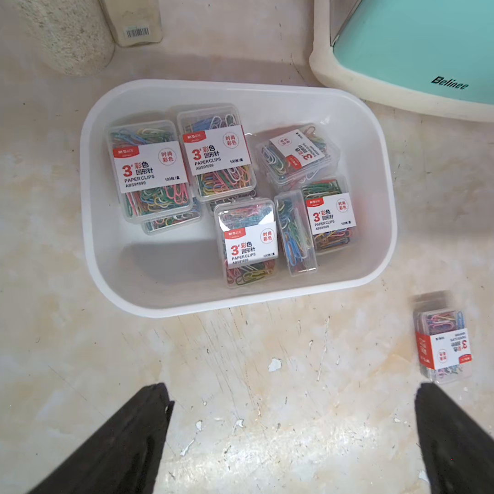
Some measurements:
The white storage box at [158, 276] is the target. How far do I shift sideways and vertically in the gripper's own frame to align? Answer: left by 0.110 metres / down by 0.066 metres
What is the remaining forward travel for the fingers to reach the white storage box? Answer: about 0.161 metres
